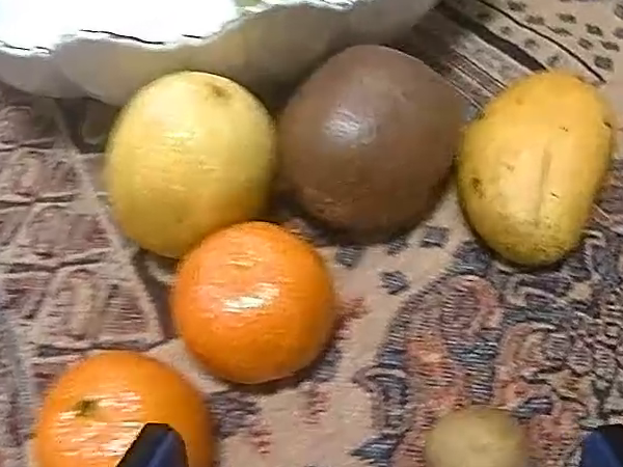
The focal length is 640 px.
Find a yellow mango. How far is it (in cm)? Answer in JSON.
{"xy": [534, 168], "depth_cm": 19.1}
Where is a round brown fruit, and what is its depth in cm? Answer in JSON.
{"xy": [371, 137], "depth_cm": 18.9}
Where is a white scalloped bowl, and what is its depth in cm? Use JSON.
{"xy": [49, 18], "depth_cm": 28.4}
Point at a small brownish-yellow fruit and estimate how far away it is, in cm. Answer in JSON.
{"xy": [480, 456], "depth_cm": 14.5}
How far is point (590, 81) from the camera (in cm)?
25.6
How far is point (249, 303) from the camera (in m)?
0.162
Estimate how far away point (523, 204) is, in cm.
18.8
